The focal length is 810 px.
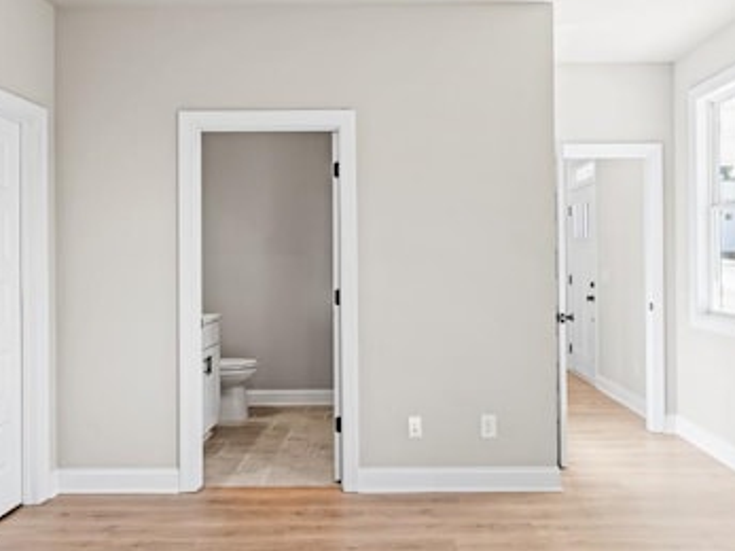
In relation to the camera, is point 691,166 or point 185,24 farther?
point 691,166

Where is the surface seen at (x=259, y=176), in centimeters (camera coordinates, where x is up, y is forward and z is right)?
(89, 736, -97)

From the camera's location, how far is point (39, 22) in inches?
168

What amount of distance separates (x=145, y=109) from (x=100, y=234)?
721mm

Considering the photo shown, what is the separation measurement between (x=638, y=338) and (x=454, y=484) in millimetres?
2809

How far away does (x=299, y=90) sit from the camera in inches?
174

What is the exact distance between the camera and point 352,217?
4.38m

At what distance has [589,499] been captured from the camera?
13.8 feet

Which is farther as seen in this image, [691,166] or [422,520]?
[691,166]

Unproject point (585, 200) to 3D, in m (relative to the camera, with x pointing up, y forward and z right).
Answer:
(0.78, 8.29, 2.25)

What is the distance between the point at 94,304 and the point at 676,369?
3.92 m

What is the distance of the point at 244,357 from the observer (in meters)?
7.40

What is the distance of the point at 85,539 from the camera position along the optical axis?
3.73m

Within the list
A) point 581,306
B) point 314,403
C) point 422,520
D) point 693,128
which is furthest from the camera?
point 581,306

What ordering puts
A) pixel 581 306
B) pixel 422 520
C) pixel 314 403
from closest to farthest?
pixel 422 520, pixel 314 403, pixel 581 306

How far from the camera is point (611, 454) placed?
514 centimetres

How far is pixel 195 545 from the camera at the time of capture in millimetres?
3609

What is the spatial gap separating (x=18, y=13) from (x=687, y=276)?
435 centimetres

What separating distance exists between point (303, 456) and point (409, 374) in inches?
47.2

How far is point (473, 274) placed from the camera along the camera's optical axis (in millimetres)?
4379

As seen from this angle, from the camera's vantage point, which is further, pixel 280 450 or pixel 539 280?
pixel 280 450

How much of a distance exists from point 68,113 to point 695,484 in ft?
13.1

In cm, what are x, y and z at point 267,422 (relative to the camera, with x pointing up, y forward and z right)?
(-115, 639, -77)
